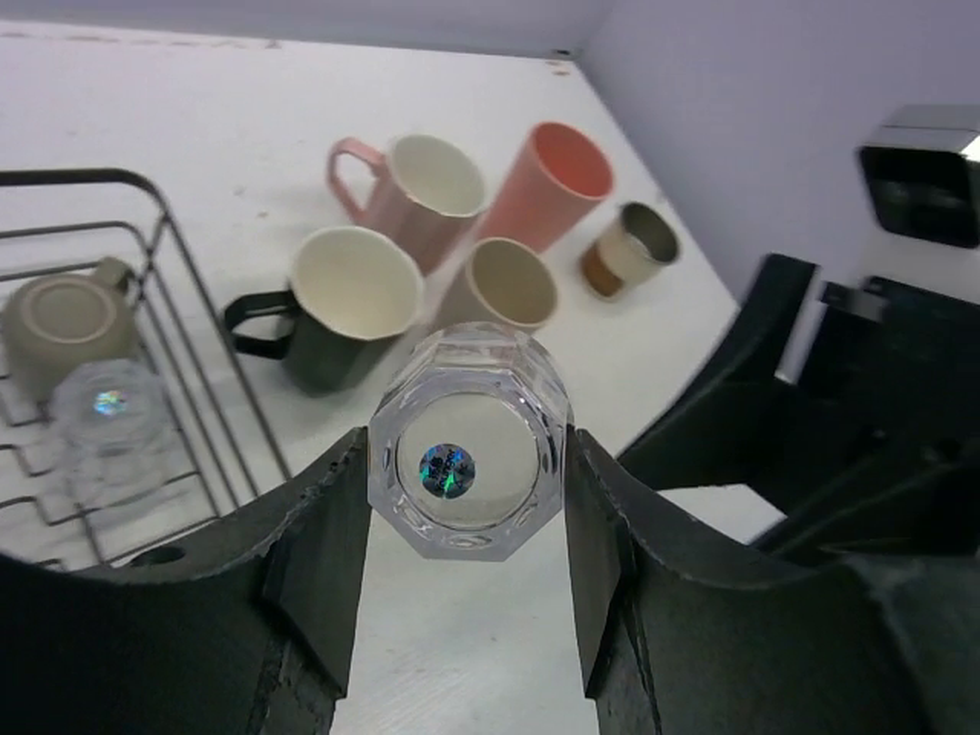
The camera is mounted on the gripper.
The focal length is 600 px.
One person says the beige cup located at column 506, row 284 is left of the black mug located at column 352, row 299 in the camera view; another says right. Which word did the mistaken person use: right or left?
Left.

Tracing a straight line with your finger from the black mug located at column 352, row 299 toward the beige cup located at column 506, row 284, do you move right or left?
Right.

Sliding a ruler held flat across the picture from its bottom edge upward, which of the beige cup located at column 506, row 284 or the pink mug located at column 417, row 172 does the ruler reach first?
The beige cup.

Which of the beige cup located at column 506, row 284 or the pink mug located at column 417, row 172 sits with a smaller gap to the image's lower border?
The beige cup.

